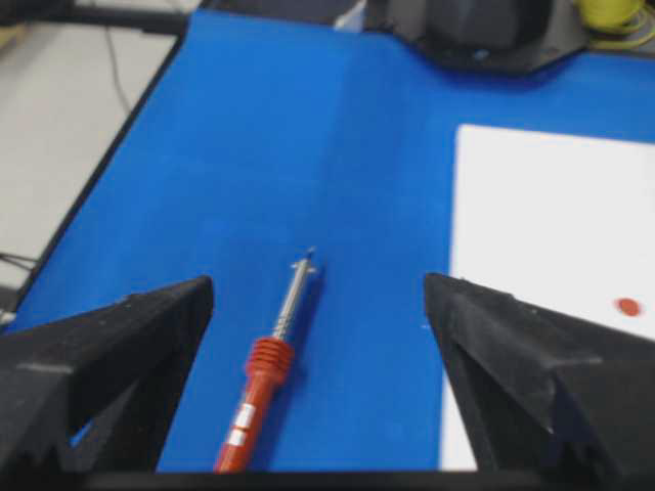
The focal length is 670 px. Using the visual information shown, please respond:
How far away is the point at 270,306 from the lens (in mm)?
454

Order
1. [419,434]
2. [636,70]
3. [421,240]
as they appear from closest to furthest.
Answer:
[419,434] < [421,240] < [636,70]

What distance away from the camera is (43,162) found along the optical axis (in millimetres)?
576

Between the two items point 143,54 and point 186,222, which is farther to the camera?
point 143,54

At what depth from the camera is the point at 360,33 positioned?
25.71 inches

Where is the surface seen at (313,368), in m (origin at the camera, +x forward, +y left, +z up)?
(0.423, 0.006, -0.072)

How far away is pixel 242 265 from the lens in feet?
1.567

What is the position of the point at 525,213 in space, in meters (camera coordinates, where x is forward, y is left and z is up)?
(0.487, -0.148, 0.031)

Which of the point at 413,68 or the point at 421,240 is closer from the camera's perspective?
the point at 421,240

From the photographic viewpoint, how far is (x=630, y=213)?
1.578 feet

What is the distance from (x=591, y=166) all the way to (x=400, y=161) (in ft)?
0.484

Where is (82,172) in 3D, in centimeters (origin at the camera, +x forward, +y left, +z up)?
(56.6, 20.5, 7.0)

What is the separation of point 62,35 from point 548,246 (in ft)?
1.845

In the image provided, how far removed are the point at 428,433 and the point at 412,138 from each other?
259 mm

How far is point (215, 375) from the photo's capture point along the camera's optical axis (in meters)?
0.422

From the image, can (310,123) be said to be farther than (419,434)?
Yes

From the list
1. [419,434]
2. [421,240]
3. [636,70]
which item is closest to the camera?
[419,434]

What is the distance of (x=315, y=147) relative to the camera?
21.68 inches

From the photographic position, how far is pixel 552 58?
570mm

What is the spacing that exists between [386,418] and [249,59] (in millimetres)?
392

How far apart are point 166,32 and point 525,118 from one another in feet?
1.268

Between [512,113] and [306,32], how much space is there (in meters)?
0.232

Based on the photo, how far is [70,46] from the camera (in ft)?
2.318
